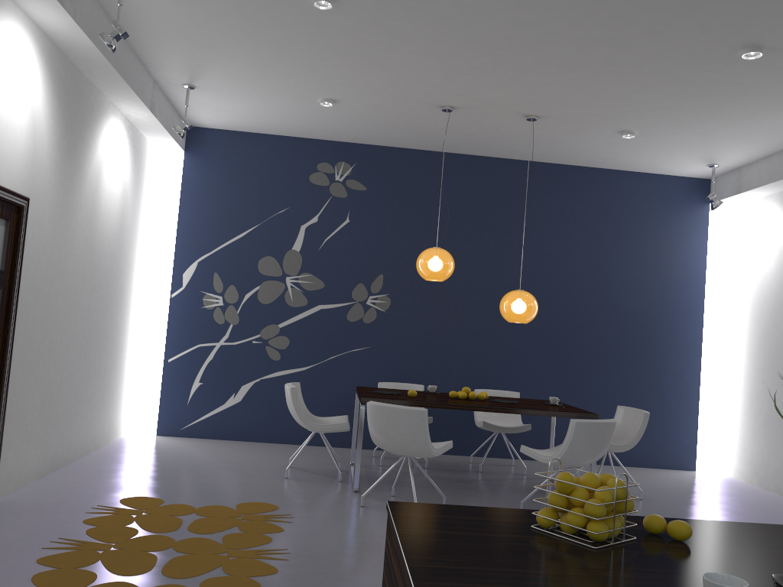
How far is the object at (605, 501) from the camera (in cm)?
174.5
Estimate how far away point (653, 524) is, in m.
1.786
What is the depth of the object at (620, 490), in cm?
173.9
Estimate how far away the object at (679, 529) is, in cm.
176.7
